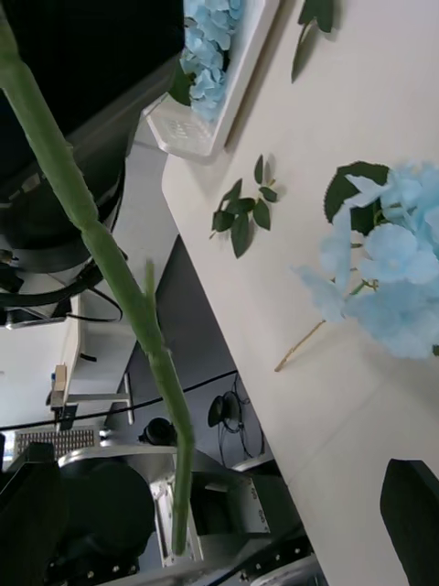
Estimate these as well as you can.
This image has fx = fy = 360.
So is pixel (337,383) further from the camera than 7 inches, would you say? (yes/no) yes
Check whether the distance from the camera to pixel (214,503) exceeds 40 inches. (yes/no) no
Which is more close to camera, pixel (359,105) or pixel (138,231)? pixel (359,105)
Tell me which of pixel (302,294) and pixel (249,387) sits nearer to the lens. pixel (302,294)
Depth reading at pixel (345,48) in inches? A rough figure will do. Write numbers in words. seventeen inches
